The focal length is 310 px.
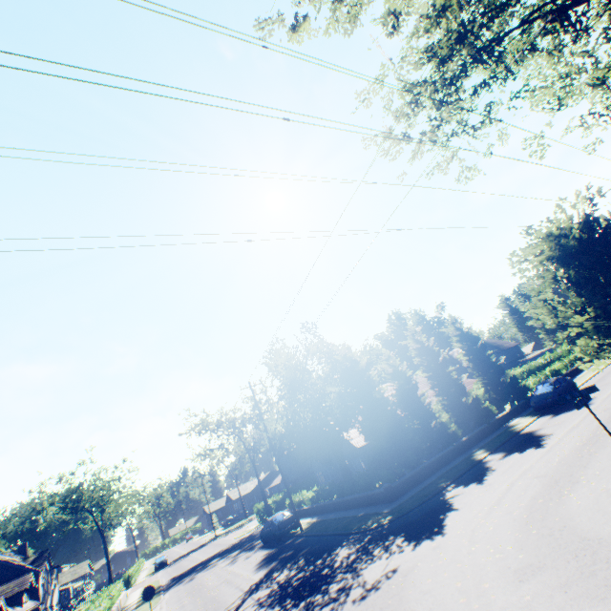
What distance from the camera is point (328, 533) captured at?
1802 centimetres

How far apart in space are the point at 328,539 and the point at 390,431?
7.77 meters

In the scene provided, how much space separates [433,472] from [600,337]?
56.8 feet

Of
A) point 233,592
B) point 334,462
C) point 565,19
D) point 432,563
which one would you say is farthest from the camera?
point 334,462

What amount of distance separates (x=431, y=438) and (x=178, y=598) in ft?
69.0

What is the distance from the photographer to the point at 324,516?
2375 centimetres

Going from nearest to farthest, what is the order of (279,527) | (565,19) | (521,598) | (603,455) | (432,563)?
(521,598)
(432,563)
(603,455)
(565,19)
(279,527)

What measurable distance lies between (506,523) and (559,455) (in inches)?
216

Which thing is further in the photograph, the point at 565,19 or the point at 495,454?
the point at 495,454

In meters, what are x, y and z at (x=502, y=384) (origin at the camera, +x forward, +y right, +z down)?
(29.28, 18.90, 7.55)

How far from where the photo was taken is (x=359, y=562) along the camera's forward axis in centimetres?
1167

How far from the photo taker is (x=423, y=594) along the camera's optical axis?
770cm

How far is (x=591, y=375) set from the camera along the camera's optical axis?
27.4m

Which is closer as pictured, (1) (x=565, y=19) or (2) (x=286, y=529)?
(1) (x=565, y=19)

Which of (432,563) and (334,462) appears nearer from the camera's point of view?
(432,563)

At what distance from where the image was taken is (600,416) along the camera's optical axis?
14828mm

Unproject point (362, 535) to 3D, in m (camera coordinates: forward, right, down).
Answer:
(14.86, 2.76, 11.17)

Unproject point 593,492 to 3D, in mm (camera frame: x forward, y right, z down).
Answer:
(8477, 7987, 5179)

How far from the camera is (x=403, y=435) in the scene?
21.0 meters

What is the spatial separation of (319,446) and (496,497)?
1594 cm

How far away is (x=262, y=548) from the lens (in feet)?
79.3

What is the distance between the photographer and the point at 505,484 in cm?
1226

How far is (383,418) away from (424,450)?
3306 millimetres
